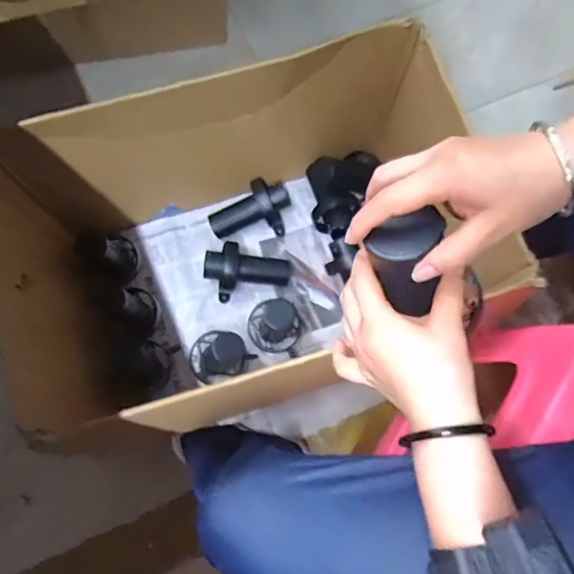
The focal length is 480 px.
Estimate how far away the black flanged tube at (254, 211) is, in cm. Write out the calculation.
Edge pixels: (208, 218), (281, 218)
True size ≈ 14.5 cm
Size in pixels = 281 − 208 = 73 px
Distance = focal length × true size ÷ size in pixels = 480 × 14.5 ÷ 73 = 95.3 cm
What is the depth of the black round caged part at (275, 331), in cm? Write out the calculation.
Edge pixels: (275, 298), (275, 353)
True size ≈ 10.0 cm
Size in pixels = 353 − 298 = 55 px
Distance = focal length × true size ÷ size in pixels = 480 × 10.0 ÷ 55 = 87.3 cm
